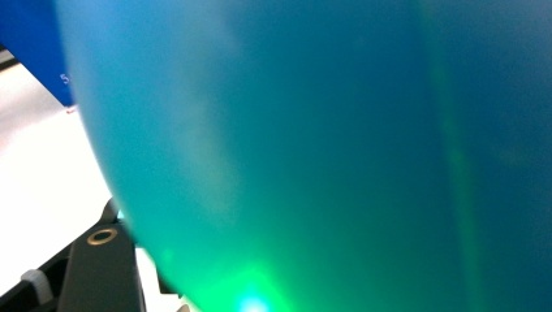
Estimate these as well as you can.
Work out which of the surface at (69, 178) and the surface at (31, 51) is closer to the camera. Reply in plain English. The surface at (69, 178) is closer to the camera.
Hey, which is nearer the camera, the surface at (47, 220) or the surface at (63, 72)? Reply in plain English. The surface at (47, 220), it seems.
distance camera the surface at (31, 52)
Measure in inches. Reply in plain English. It's roughly 11.4 inches from the lens.
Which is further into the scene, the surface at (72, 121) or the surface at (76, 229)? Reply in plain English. I think the surface at (72, 121).
